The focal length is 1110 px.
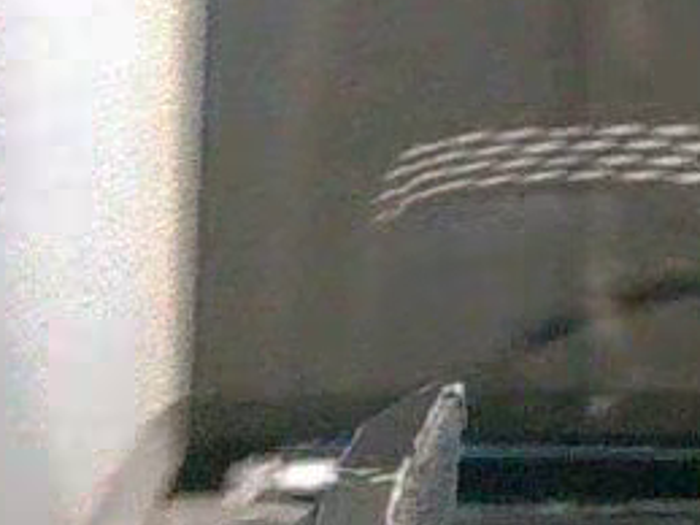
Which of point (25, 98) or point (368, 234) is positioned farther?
point (25, 98)

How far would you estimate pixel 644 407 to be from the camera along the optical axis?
47.1 centimetres

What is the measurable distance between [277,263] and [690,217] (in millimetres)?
174

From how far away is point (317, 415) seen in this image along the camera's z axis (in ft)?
1.50

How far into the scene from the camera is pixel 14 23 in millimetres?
583

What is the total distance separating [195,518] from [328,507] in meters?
0.34

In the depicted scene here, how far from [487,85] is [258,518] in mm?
190

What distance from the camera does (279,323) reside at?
0.45 meters

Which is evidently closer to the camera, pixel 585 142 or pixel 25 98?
pixel 585 142

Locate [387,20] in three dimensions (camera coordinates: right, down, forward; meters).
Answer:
(0.015, -0.095, 0.435)

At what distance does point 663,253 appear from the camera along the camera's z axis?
458mm

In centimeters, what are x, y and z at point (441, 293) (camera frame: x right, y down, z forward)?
(3.8, 1.3, 45.5)

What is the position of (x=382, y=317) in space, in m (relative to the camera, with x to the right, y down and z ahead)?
(0.014, 0.023, 0.454)

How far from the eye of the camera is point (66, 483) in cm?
63.0

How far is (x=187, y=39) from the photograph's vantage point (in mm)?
433

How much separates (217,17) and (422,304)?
0.452 feet

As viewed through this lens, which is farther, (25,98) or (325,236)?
(25,98)

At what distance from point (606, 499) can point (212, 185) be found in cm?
20.4

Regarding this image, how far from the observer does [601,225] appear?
0.45 m

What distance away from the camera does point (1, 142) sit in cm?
59.5
